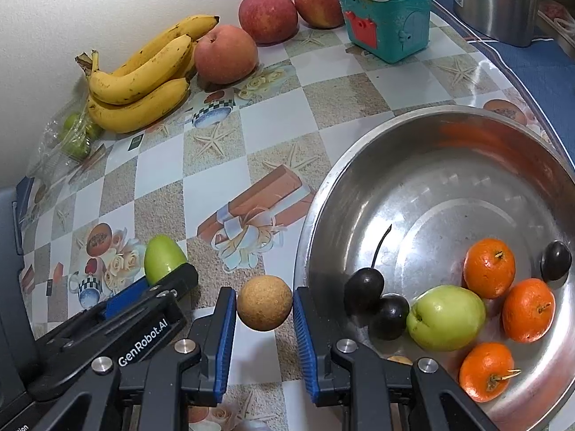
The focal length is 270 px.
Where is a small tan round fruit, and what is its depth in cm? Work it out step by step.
Pixel: (264, 302)
Endpoints: (264, 274), (264, 331)
Apparent span = 331 - 274 = 57 px
Actual span ~ 2.6 cm
Distance = focal length * actual span / apparent span = 270 * 2.6 / 57 = 12.3 cm
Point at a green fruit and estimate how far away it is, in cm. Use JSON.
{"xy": [446, 318], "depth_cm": 10.9}
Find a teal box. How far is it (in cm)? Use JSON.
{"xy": [389, 23], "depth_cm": 17.3}
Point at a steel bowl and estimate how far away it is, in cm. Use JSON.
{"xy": [484, 149], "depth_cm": 14.9}
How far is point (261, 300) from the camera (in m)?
0.12
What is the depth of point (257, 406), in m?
0.16
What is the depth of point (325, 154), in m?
0.21
